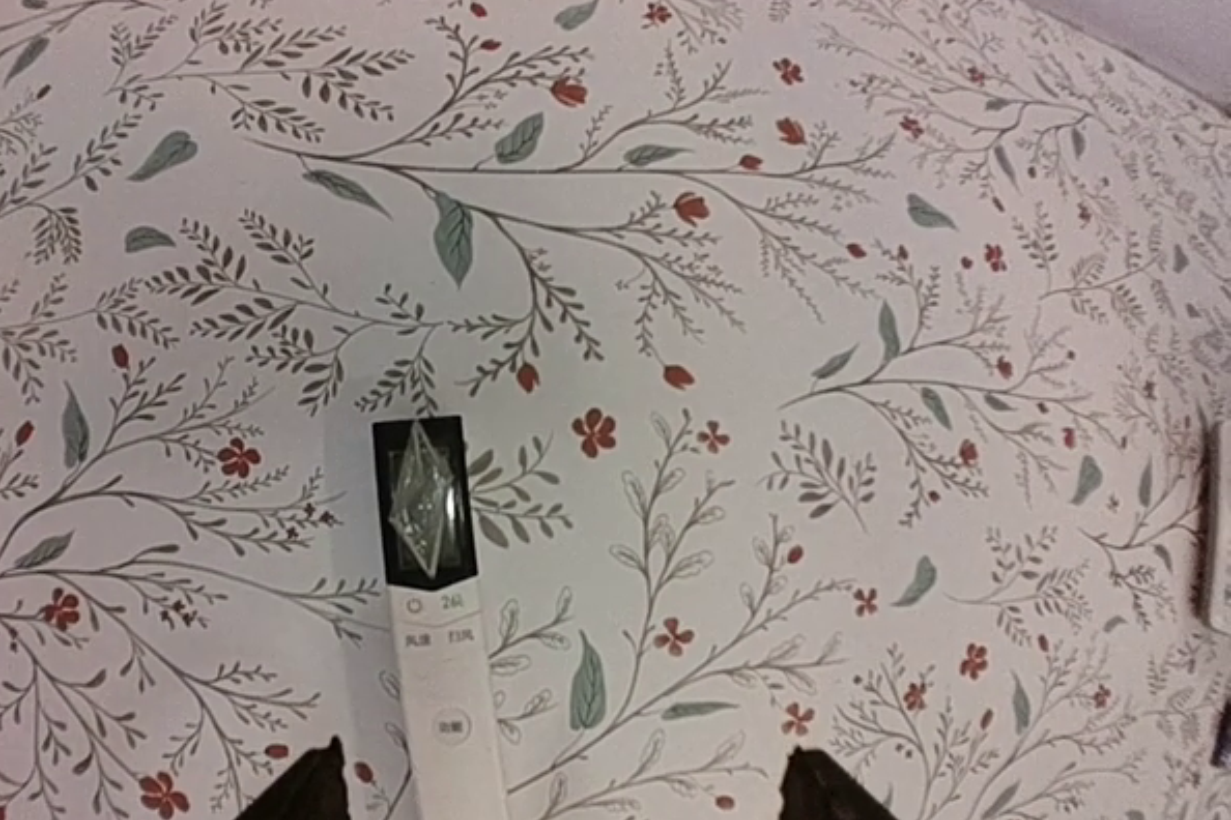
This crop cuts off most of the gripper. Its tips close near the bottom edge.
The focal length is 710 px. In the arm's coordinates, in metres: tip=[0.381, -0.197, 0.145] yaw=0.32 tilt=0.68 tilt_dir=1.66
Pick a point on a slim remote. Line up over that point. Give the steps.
Slim remote: at (442, 665)
Going straight down, the gripper lands at: (494, 677)
Offset right in the picture ~ -0.016 m
Offset up in the picture ~ 0.003 m
Picture right, in the arm's axes = (cos(yaw), sin(yaw)) = (cos(0.32), sin(0.32)) = (0.949, 0.315)
Picture up, in the arm's axes = (-sin(yaw), cos(yaw)) = (-0.315, 0.949)
Move = offset right * picture right + offset up * picture up = -0.016 * (0.949, 0.315) + 0.003 * (-0.315, 0.949) = (-0.016, -0.002) m
Goal = tip + move = (0.381, -0.197) + (-0.016, -0.002) = (0.365, -0.199) m
Length of the move = sqrt((-0.016)**2 + (-0.002)**2) = 0.016 m
Lined up already (within 0.02 m)? 0.016 < 0.02, so yes
